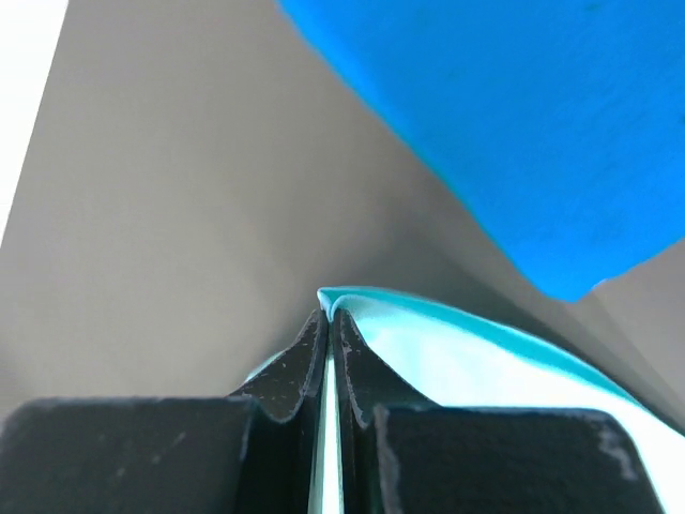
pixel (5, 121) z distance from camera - 30.9cm
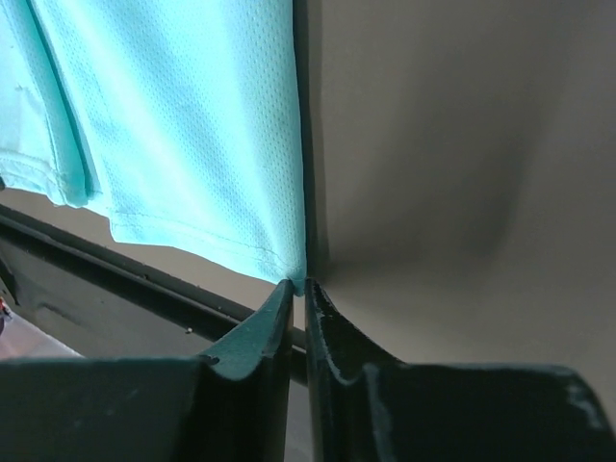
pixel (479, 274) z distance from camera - 11.3cm
